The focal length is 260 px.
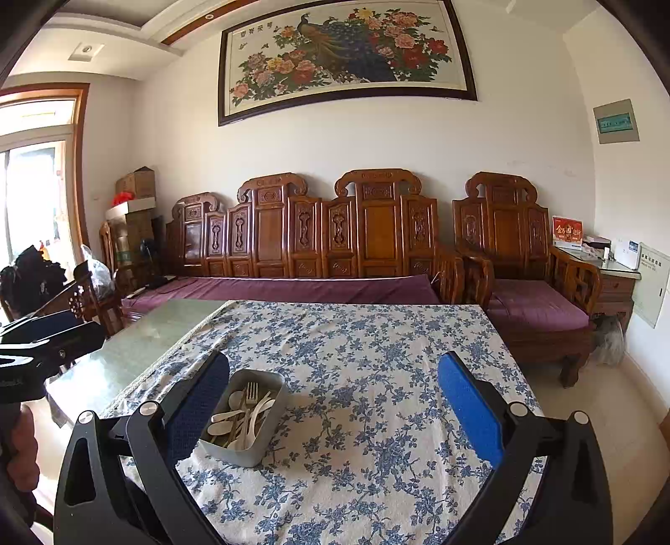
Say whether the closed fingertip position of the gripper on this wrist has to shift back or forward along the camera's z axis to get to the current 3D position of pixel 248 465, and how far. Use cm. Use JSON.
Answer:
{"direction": "forward", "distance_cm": 20.6}

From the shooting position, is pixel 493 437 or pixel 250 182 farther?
pixel 250 182

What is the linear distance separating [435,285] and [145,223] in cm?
227.1

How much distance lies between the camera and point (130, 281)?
5.009 feet

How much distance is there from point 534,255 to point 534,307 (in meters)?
0.559

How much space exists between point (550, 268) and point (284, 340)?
1.609 meters

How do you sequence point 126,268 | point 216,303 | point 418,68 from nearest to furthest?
point 216,303 < point 418,68 < point 126,268

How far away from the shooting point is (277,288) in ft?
4.828

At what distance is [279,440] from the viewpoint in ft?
1.315

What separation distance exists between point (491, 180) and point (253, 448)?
170.7 cm

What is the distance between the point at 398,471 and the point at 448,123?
5.647ft

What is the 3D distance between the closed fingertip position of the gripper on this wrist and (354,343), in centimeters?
58.6

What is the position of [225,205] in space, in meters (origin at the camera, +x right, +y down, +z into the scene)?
(-0.812, -0.586, 1.770)

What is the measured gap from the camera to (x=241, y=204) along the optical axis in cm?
169.3

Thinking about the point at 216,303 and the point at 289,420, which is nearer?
the point at 289,420

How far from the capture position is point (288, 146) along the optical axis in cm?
154.1

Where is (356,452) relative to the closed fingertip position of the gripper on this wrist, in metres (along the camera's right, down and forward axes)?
(0.038, 0.252, 0.242)

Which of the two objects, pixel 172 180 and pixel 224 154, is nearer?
pixel 224 154

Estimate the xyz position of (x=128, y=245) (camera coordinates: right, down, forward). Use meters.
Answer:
(-1.658, -0.303, 1.584)

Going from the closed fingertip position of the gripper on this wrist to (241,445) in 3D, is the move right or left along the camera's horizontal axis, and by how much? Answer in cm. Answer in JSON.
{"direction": "left", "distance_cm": 16.7}

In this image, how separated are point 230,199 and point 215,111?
0.772 m

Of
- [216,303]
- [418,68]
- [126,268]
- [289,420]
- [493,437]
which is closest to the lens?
[493,437]

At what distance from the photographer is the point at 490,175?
127.5 centimetres

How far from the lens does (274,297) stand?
1.356 m

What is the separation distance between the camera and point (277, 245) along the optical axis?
1.662 m

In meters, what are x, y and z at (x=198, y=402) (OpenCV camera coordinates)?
(-0.052, 0.046, 0.083)

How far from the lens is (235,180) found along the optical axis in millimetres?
1691
